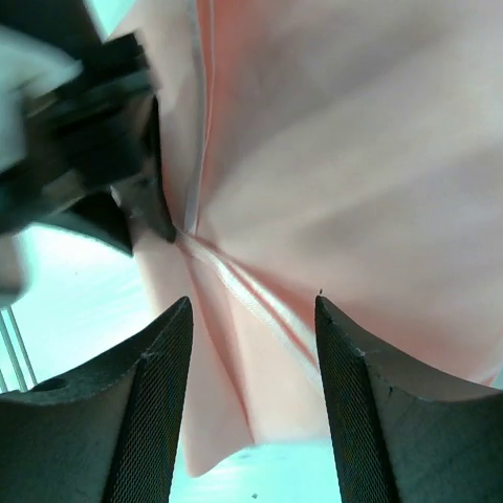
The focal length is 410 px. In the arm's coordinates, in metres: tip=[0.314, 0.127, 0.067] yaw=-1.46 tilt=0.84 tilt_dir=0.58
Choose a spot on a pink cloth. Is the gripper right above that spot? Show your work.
Pink cloth: at (386, 156)
Going straight down, the gripper lands at: (307, 279)
Gap right in the image ≈ 0.037 m
Gap up in the image ≈ 0.057 m
Image right, in the arm's axes = (cos(yaw), sin(yaw)) = (cos(-1.46), sin(-1.46)) = (0.111, -0.994)
Image up, in the arm's axes = (-sin(yaw), cos(yaw)) = (0.994, 0.111)
Move = gap right × image right + gap up × image up = 0.037 × (0.111, -0.994) + 0.057 × (0.994, 0.111) = (0.061, -0.030) m
New position = tip + move = (0.314, 0.127) + (0.061, -0.030) = (0.375, 0.097) m
Distance to move = √(0.061² + (-0.030)²) = 0.068 m
Lined up (within 0.02 m)? 0.068 ≥ 0.02, so no
